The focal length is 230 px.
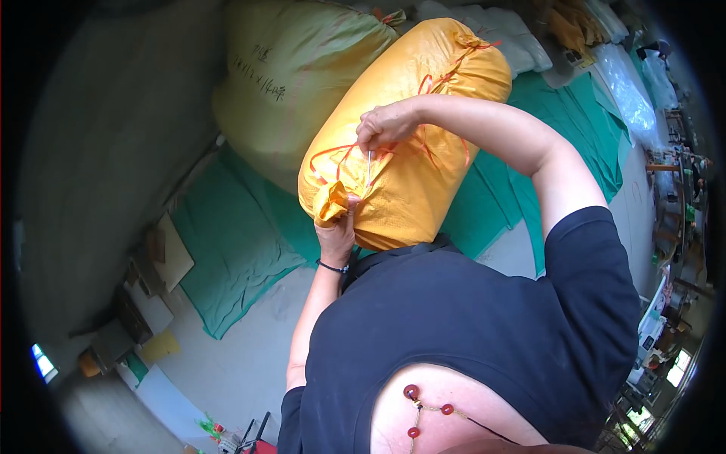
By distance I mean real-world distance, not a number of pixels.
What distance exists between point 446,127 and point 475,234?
1192 mm

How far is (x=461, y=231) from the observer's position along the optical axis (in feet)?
4.38

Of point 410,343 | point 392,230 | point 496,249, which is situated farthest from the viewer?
point 496,249

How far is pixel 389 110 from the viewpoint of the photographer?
317 millimetres

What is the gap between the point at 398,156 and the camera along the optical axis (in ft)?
1.30

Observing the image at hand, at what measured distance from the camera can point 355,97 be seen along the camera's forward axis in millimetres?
436

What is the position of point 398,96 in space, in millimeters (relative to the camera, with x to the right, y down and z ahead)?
(58, -270, 408)

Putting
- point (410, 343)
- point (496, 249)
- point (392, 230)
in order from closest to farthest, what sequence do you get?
point (410, 343) < point (392, 230) < point (496, 249)

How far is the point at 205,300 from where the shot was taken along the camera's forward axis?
134.8 centimetres

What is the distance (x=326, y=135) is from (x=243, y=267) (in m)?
1.25

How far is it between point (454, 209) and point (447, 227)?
0.399 feet

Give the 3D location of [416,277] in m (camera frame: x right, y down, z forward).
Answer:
(0.049, 0.049, 0.236)

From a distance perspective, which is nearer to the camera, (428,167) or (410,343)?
(410,343)

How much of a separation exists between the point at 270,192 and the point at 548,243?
4.364 feet

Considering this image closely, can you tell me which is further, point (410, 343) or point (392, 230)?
point (392, 230)

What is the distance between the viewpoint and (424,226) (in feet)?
1.51

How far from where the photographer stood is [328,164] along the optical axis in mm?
398

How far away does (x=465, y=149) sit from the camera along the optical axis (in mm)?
438

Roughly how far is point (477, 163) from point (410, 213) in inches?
41.89

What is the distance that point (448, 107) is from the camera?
0.27 metres

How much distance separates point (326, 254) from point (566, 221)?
332 millimetres

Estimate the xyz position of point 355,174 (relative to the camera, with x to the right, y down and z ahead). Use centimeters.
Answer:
(-2.5, -9.7, 39.5)
